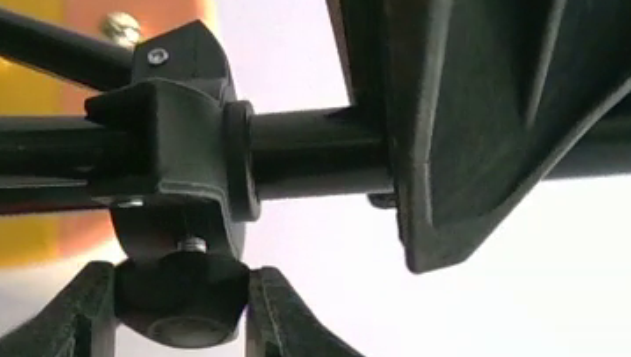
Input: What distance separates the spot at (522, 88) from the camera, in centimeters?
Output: 14.0cm
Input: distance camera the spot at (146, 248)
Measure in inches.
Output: 5.9in
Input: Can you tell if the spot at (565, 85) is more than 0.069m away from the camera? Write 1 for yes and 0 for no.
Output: 1
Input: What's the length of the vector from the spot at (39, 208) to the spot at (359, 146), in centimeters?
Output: 6.5cm
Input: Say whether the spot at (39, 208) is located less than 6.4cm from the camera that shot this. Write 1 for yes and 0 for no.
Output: 0
